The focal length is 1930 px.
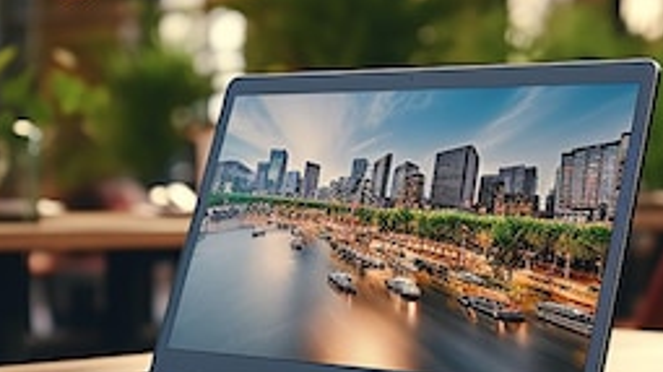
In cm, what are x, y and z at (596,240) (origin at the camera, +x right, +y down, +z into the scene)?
(17, 3, 122)

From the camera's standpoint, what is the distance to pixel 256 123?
146 cm

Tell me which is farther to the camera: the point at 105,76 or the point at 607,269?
the point at 105,76

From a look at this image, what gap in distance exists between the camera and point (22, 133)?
372 centimetres

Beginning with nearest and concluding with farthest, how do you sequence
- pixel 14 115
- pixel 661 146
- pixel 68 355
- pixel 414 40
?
pixel 14 115, pixel 68 355, pixel 414 40, pixel 661 146

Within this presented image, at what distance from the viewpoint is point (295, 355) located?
52.5 inches

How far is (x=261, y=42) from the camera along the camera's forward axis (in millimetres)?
5857

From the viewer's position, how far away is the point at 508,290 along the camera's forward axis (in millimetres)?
1245

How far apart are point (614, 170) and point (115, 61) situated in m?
9.74

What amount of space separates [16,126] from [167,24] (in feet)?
27.5

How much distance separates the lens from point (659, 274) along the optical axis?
3681mm

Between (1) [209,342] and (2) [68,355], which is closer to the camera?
(1) [209,342]

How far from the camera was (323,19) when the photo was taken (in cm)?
573

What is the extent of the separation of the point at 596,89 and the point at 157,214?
130 inches

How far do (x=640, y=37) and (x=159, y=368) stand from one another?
8.21 metres

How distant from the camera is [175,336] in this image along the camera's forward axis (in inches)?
56.3

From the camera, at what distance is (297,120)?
142cm

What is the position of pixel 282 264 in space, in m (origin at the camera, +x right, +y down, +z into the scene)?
(-0.04, 0.06, 1.37)

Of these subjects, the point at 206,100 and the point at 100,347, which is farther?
the point at 206,100

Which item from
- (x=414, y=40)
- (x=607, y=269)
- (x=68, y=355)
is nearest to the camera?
(x=607, y=269)

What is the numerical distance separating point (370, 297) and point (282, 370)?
0.09 m

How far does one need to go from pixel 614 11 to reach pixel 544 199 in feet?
28.0

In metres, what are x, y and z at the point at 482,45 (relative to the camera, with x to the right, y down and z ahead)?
(0.57, -0.53, 7.32)
